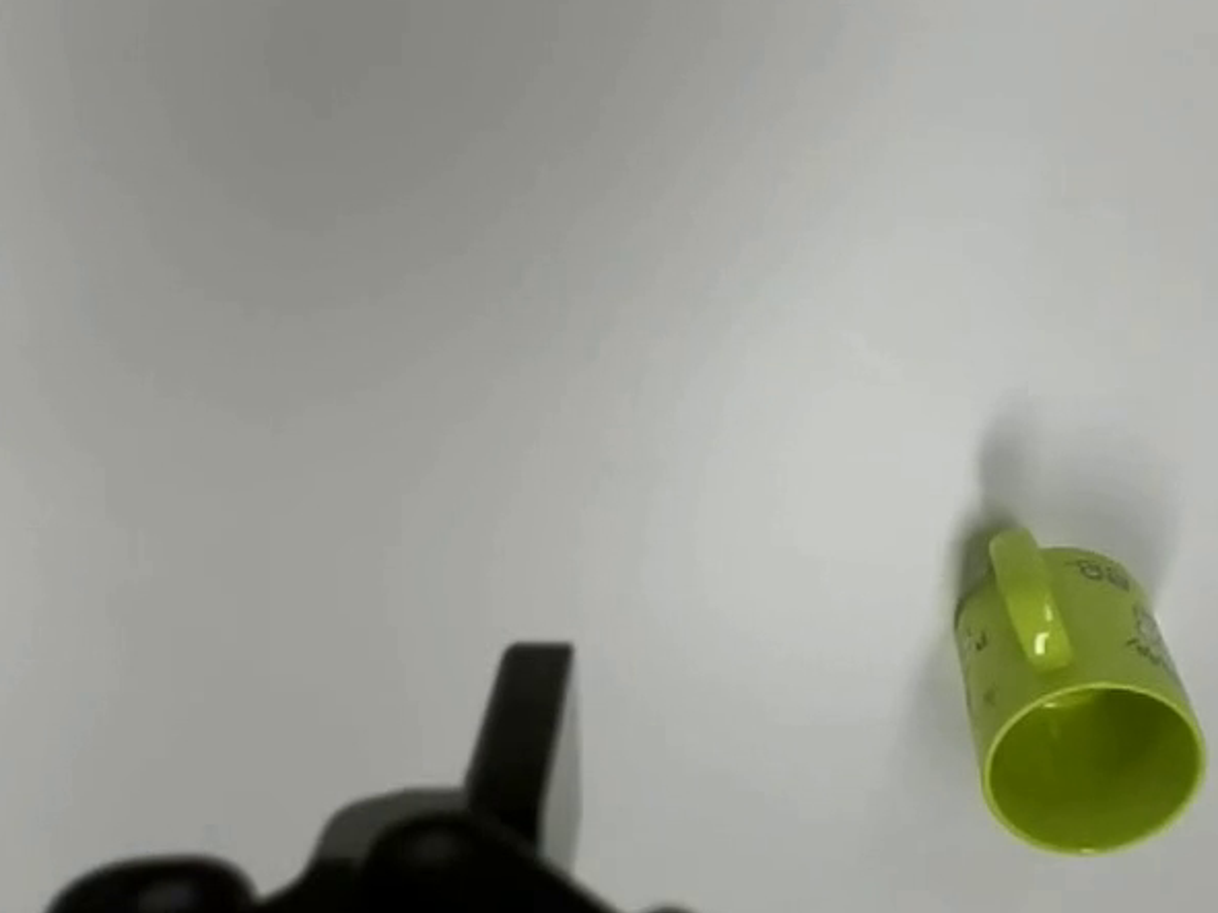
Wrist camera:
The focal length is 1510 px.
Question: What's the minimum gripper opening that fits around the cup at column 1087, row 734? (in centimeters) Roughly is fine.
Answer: Looks like 8 centimeters.

